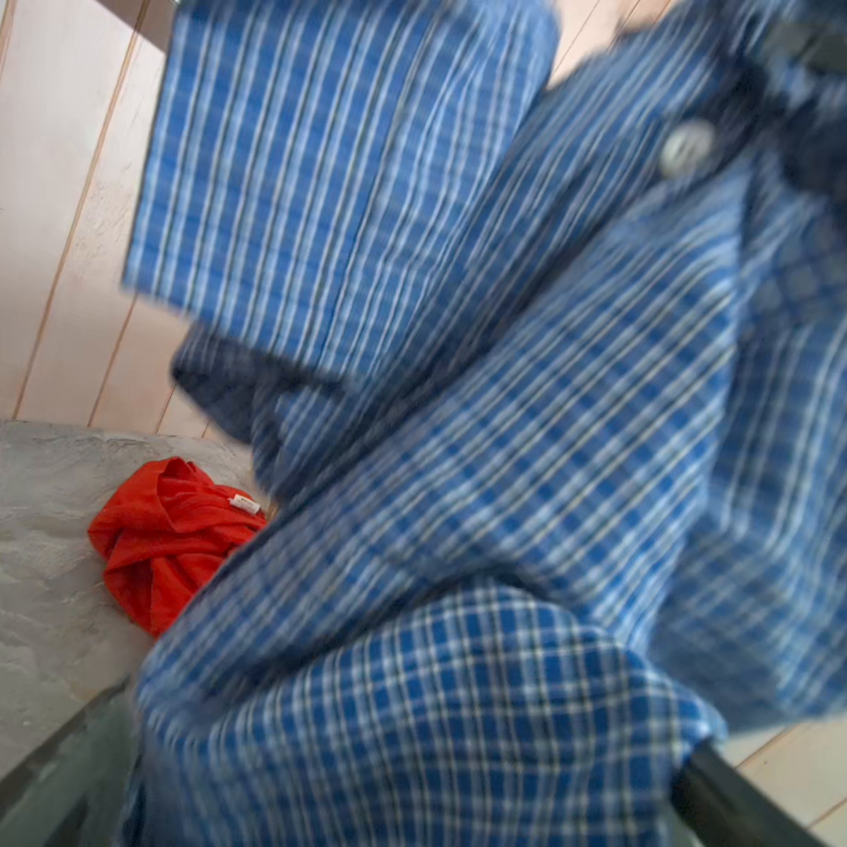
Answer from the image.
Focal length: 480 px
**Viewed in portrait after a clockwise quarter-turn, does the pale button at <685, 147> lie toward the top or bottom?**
Bottom.

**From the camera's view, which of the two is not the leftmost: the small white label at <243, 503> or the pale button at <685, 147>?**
The pale button.

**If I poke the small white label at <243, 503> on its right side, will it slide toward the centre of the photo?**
No.

